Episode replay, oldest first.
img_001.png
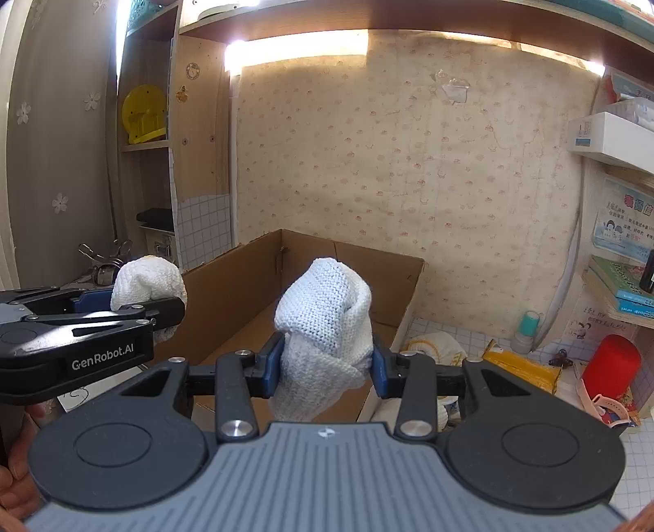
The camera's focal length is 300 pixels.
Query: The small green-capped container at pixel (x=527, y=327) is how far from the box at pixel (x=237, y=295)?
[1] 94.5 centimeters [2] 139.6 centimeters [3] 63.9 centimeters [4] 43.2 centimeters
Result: 4
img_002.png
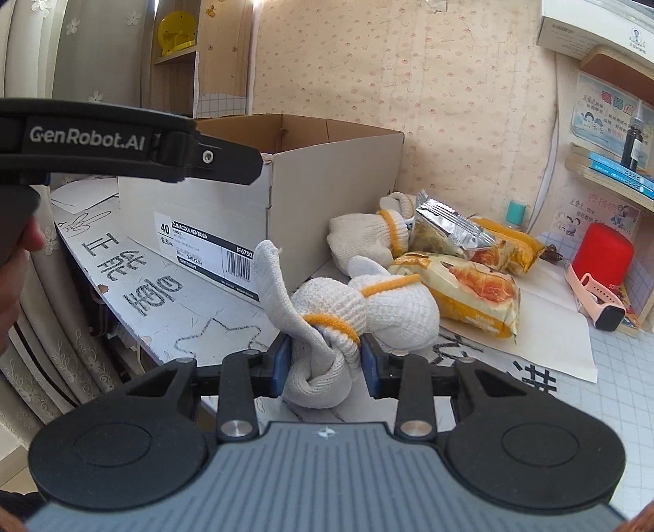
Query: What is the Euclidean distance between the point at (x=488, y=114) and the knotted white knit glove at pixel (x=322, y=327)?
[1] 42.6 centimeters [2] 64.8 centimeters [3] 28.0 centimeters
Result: 1
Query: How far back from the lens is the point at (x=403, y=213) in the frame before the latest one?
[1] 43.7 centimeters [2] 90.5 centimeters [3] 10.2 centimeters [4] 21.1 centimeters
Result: 1
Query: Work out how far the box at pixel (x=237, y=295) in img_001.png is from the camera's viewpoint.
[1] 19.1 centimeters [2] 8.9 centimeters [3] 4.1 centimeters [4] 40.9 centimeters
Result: 4
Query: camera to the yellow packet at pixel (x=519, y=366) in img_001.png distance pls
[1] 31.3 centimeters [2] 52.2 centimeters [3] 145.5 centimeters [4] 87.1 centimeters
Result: 1
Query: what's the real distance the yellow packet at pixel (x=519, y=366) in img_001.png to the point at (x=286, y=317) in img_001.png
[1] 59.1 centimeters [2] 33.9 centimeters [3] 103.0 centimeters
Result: 2
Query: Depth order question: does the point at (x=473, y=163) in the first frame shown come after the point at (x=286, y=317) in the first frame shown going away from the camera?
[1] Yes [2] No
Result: 1
